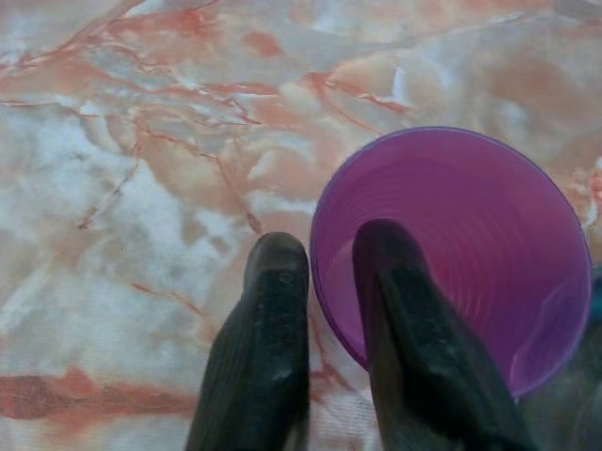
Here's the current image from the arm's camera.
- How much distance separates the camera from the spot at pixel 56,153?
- 20.8 centimeters
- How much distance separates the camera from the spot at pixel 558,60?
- 26.9 centimeters
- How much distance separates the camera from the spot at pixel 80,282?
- 17.8 centimeters
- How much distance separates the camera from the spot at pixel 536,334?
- 11.2 centimeters
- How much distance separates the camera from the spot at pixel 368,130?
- 22.9 centimeters
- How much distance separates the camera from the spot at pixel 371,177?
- 12.3 centimeters
